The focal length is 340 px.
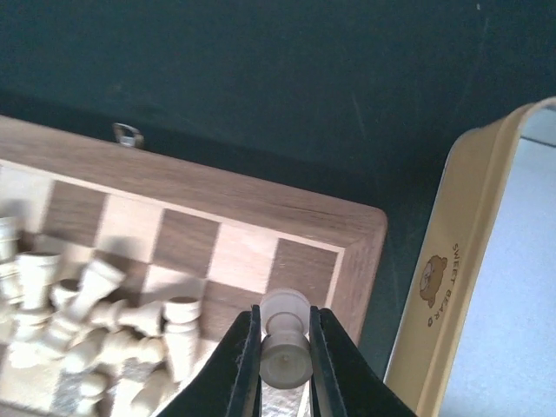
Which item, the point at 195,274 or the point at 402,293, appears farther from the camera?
the point at 402,293

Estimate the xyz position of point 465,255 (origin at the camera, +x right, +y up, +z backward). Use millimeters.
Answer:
(84, -20, -148)

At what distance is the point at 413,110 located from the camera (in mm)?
197

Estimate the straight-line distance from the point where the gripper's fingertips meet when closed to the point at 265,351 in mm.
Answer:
14

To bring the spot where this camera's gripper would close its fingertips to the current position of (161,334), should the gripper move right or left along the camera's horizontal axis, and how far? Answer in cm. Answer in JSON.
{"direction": "left", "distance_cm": 5.6}

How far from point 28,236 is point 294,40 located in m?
0.183

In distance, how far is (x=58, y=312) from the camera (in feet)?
0.528

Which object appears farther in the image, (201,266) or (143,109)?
(143,109)

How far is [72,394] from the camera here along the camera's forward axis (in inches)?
6.80

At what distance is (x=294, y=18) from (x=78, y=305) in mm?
193

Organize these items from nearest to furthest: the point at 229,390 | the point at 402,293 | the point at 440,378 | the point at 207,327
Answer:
the point at 229,390 < the point at 440,378 < the point at 207,327 < the point at 402,293

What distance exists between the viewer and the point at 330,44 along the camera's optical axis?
199 mm

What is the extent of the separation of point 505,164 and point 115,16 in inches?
8.85

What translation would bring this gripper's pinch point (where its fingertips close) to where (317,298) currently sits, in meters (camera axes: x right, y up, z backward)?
(0.019, -0.011, -0.076)

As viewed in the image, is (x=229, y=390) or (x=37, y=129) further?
(x=37, y=129)

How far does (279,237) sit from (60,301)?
0.110 m

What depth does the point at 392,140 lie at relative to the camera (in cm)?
19.7

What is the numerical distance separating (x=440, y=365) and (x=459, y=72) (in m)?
0.161

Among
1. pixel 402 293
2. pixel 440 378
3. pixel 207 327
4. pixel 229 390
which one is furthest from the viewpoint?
pixel 402 293

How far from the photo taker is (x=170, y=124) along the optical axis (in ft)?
0.658

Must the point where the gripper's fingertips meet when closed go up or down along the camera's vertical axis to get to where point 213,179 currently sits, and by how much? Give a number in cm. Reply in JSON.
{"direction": "up", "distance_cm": 4.9}

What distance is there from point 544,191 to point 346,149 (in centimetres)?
11.5

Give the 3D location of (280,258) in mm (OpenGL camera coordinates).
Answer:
(3, -25, -173)

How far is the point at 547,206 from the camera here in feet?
0.628

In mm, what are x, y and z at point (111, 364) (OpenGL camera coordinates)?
(-78, -74, -161)

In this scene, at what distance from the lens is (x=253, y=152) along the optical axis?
199 millimetres

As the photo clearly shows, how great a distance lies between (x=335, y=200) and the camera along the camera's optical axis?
0.568 feet
